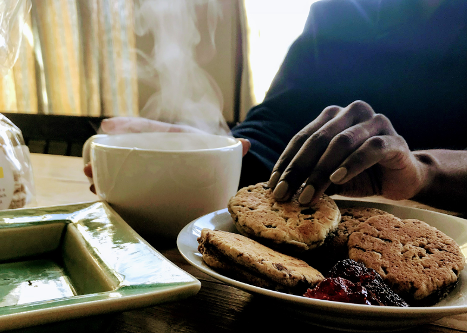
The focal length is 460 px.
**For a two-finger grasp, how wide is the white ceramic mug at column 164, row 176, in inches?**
The estimated width of the white ceramic mug at column 164, row 176 is 4.4 in.

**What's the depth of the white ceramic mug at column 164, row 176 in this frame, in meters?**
In camera coordinates, the white ceramic mug at column 164, row 176 has a depth of 0.343 m.

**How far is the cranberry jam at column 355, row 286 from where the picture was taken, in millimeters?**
The camera is separated from the cranberry jam at column 355, row 286 by 244 mm.

